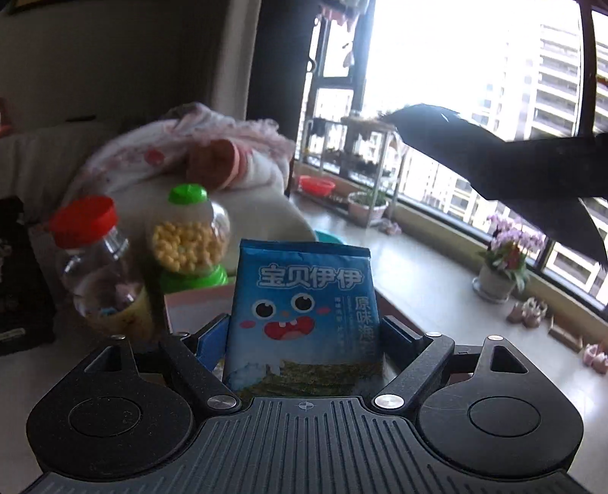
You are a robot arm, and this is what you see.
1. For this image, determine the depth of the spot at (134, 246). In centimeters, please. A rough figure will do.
It's roughly 23 cm from the lens.
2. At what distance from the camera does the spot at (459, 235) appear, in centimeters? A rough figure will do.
Looks like 182 cm.
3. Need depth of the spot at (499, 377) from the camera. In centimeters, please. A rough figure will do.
Close to 6 cm.
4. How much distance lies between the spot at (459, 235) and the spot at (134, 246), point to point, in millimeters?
Somewhere around 2029 mm.
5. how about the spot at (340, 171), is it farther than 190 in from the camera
No.
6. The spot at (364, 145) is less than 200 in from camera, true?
Yes.
